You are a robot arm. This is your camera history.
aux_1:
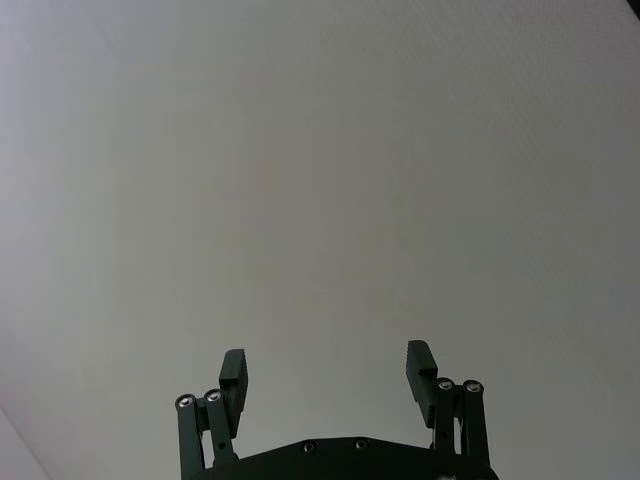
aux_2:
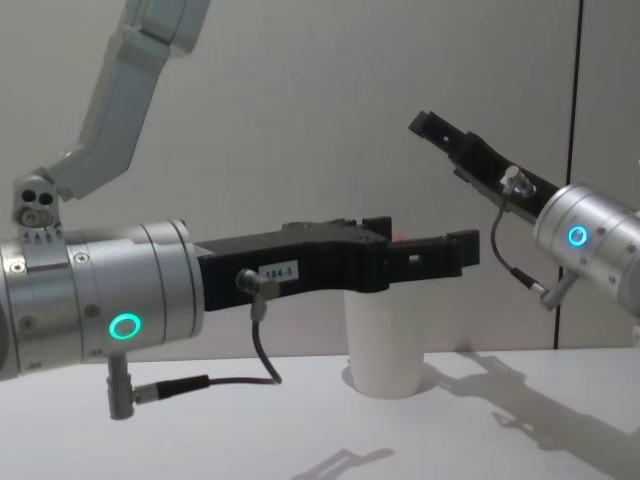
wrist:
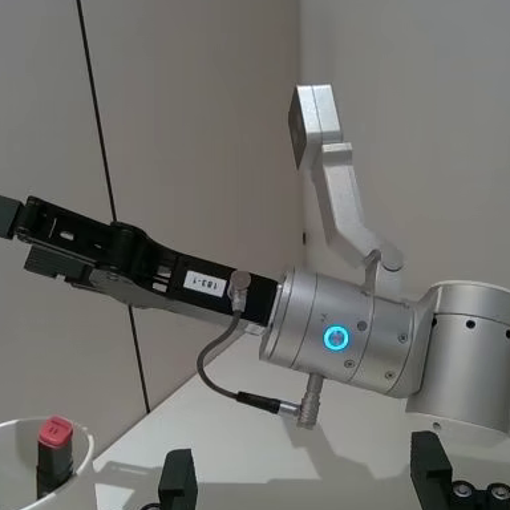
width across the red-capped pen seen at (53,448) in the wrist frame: 15 millimeters.
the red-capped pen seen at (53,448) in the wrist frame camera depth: 236 millimeters.
